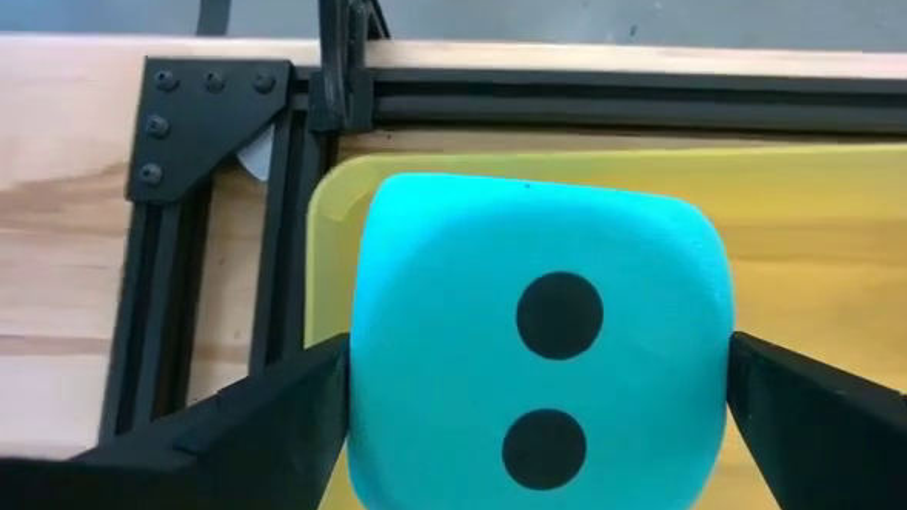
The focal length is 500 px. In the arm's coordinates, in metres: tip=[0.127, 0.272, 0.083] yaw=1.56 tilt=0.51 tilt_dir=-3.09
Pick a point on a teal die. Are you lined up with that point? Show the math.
Teal die: at (538, 373)
Where the gripper would land: (543, 350)
Offset right in the image ≈ -0.001 m
Offset up in the image ≈ -0.004 m
Image right, in the arm's axes = (cos(yaw), sin(yaw)) = (cos(1.56), sin(1.56)) = (0.011, 1.000)
Image up, in the arm's axes = (-sin(yaw), cos(yaw)) = (-1.000, 0.011)
Move = offset right * image right + offset up * image up = -0.001 * (0.011, 1.000) + (-0.004) * (-1.000, 0.011) = (0.004, -0.001) m
Goal = tip + move = (0.127, 0.272) + (0.004, -0.001) = (0.131, 0.271) m
Length of the move = sqrt(0.004^2 + (-0.001)^2) = 0.004 m
Lined up (within 0.02 m)? 0.004 < 0.02, so yes
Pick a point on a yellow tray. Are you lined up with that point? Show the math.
Yellow tray: at (833, 213)
Where the gripper would land: (543, 350)
Offset right in the image ≈ 0.123 m
Offset up in the image ≈ 0.053 m
Image right, in the arm's axes = (cos(yaw), sin(yaw)) = (cos(1.56), sin(1.56)) = (0.011, 1.000)
Image up, in the arm's axes = (-sin(yaw), cos(yaw)) = (-1.000, 0.011)
Move = offset right * image right + offset up * image up = 0.123 * (0.011, 1.000) + 0.053 * (-1.000, 0.011) = (-0.052, 0.124) m
Goal = tip + move = (0.127, 0.272) + (-0.052, 0.124) = (0.075, 0.396) m
Length of the move = sqrt((-0.052)^2 + 0.124^2) = 0.134 m
Lined up (within 0.02 m)? 0.134 >= 0.02, so no
